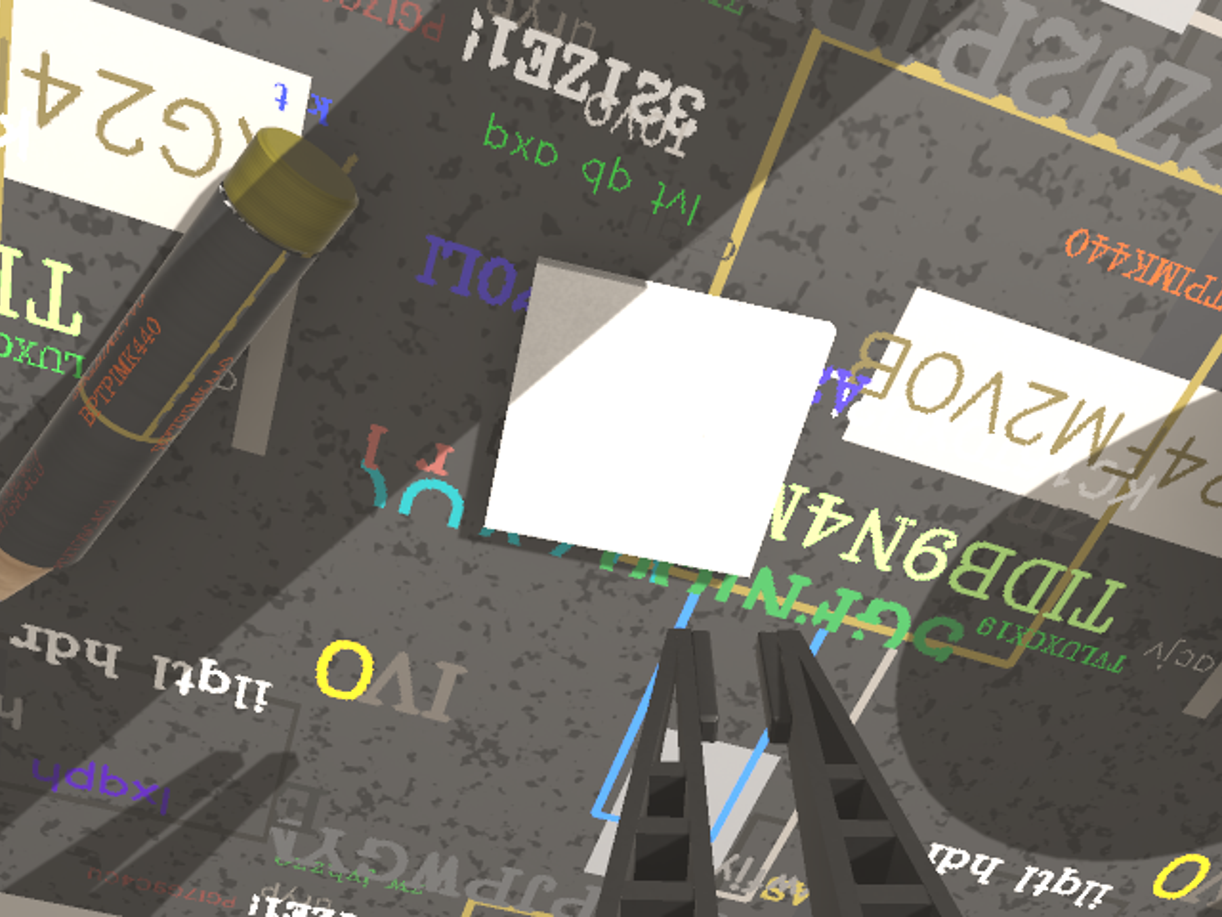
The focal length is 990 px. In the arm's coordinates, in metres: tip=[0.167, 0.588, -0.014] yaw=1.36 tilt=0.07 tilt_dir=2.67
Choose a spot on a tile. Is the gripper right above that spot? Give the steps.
Tile: pixel (652, 417)
Going straight down, the gripper lands at: (695, 434)
Gap right in the picture ~ -0.008 m
Gap up in the picture ~ 0.003 m
Picture right, in the arm's axes = (cos(yaw), sin(yaw)) = (cos(1.36), sin(1.36)) = (0.209, 0.978)
Picture up, in the arm's axes = (-sin(yaw), cos(yaw)) = (-0.978, 0.209)
Move = gap right * picture right + gap up * picture up = -0.008 * (0.209, 0.978) + 0.003 * (-0.978, 0.209) = (-0.005, -0.007) m
Goal = tip + move = (0.167, 0.588) + (-0.005, -0.007) = (0.162, 0.581) m
Length of the move = sqrt((-0.005)**2 + (-0.007)**2) = 0.009 m
Lined up (within 0.02 m)? 0.009 < 0.02, so yes
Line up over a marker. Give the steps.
Marker: pixel (165, 356)
Going straight down, the gripper lands at: (695, 434)
Gap right in the picture ~ -0.086 m
Gap up in the picture ~ 0.020 m
Picture right, in the arm's axes = (cos(yaw), sin(yaw)) = (cos(1.36), sin(1.36)) = (0.209, 0.978)
Picture up, in the arm's axes = (-sin(yaw), cos(yaw)) = (-0.978, 0.209)
Move = gap right * picture right + gap up * picture up = -0.086 * (0.209, 0.978) + 0.020 * (-0.978, 0.209) = (-0.038, -0.080) m
Goal = tip + move = (0.167, 0.588) + (-0.038, -0.080) = (0.129, 0.508) m
Length of the move = sqrt((-0.038)**2 + (-0.080)**2) = 0.089 m
Lined up before the move (within 0.02 m)? 0.089 >= 0.02, so no
